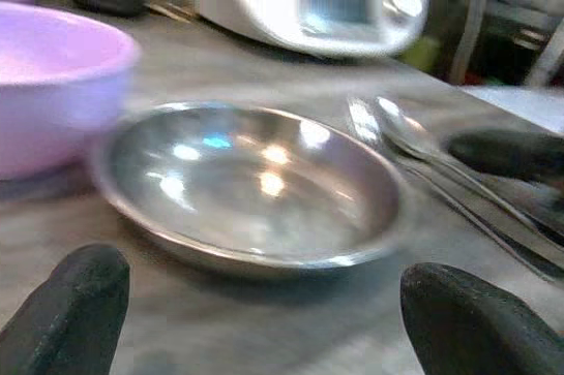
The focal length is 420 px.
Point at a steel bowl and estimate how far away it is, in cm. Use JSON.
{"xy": [245, 190], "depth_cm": 23.5}
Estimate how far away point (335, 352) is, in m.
0.164
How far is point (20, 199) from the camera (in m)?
0.208
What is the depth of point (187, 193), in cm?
22.0
